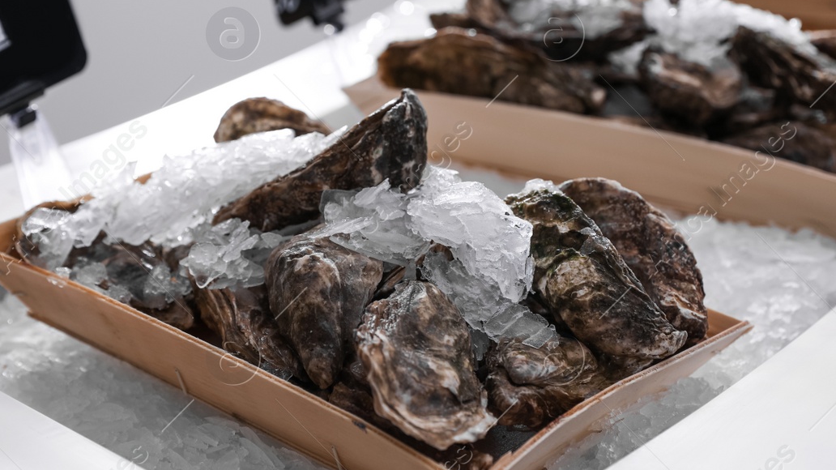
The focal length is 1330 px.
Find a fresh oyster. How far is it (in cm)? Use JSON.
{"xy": [486, 70], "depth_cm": 71.4}
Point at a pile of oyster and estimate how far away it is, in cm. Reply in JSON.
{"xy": [389, 271], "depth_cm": 51.6}
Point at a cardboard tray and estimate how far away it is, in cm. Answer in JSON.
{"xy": [304, 406], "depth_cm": 47.3}
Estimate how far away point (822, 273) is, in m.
0.622
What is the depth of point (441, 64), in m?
0.724
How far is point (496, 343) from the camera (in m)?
0.496
